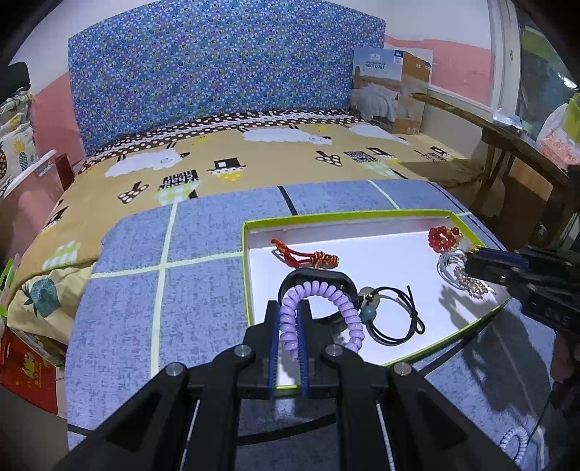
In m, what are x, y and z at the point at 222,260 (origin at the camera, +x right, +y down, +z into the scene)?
(-0.064, 0.012, 0.216)

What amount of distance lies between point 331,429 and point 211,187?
0.476m

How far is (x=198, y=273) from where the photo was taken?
0.202m

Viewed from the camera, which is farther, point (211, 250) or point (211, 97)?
point (211, 97)

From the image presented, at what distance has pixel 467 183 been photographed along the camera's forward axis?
1.935 ft

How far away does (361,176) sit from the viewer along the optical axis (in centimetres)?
52.7

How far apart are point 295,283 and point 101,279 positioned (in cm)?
21.3

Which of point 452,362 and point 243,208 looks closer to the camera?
point 452,362

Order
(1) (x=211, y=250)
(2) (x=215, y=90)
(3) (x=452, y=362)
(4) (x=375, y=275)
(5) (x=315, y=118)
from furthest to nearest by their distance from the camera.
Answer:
1. (5) (x=315, y=118)
2. (2) (x=215, y=90)
3. (1) (x=211, y=250)
4. (4) (x=375, y=275)
5. (3) (x=452, y=362)

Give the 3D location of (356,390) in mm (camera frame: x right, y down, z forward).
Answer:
(20, 41, 53)

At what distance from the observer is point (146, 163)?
608mm

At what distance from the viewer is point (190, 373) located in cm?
6.3

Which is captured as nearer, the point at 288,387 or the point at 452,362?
the point at 288,387

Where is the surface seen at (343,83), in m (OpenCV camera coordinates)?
(0.363, -1.061, 1.108)

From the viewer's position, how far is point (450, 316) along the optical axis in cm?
16.5

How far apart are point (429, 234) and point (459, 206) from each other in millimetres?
170

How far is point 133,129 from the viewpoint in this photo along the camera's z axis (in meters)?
0.866

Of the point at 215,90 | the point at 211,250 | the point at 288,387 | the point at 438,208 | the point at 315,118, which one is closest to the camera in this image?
the point at 288,387

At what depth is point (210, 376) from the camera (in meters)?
0.059

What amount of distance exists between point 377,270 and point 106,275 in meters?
0.292

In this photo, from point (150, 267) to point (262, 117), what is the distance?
110.7 centimetres

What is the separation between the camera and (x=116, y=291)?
17.5 cm

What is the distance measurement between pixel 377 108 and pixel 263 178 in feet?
3.318
